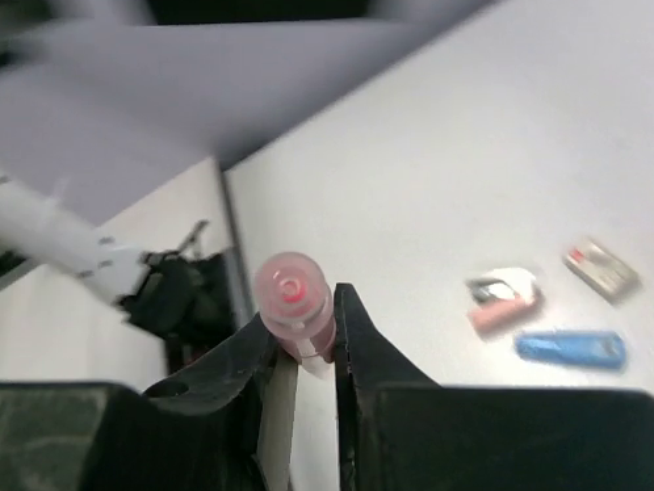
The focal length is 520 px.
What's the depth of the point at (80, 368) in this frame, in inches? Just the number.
28.0
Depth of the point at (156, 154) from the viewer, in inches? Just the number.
30.8
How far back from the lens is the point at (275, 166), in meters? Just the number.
0.740
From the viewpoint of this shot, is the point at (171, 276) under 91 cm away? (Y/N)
Y.
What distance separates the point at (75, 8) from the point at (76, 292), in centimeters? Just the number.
41.6
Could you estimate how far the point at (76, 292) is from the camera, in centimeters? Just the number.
80.3
